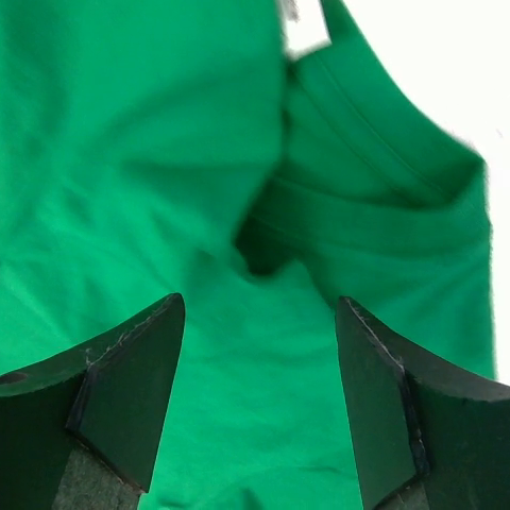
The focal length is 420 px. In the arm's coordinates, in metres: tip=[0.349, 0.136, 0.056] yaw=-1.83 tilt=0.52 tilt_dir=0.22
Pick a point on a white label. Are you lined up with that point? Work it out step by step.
White label: at (305, 32)
Where the gripper would land: (284, 260)
Error right in the image: about 0.011 m
Error up in the image: about 0.089 m
Image right, in the arm's axes = (cos(yaw), sin(yaw)) = (cos(-1.83), sin(-1.83)) = (-0.256, -0.967)
Image up, in the arm's axes = (-sin(yaw), cos(yaw)) = (0.967, -0.256)
Move = error right * image right + error up * image up = 0.011 * (-0.256, -0.967) + 0.089 * (0.967, -0.256) = (0.083, -0.033) m
New position = tip + move = (0.349, 0.136) + (0.083, -0.033) = (0.432, 0.103) m
Length of the move = sqrt(0.083^2 + (-0.033)^2) = 0.089 m
Lined up (within 0.02 m)? 0.089 >= 0.02, so no
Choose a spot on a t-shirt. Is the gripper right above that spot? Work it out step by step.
T-shirt: at (129, 153)
Where the gripper would land: (284, 260)
Error right in the image: about -0.066 m
Error up in the image: about 0.045 m
Image right, in the arm's axes = (cos(yaw), sin(yaw)) = (cos(-1.83), sin(-1.83)) = (-0.256, -0.967)
Image up, in the arm's axes = (-sin(yaw), cos(yaw)) = (0.967, -0.256)
Move = error right * image right + error up * image up = -0.066 * (-0.256, -0.967) + 0.045 * (0.967, -0.256) = (0.060, 0.052) m
New position = tip + move = (0.349, 0.136) + (0.060, 0.052) = (0.409, 0.188) m
Length of the move = sqrt(0.060^2 + 0.052^2) = 0.079 m
Lined up (within 0.02 m)? 0.079 >= 0.02, so no
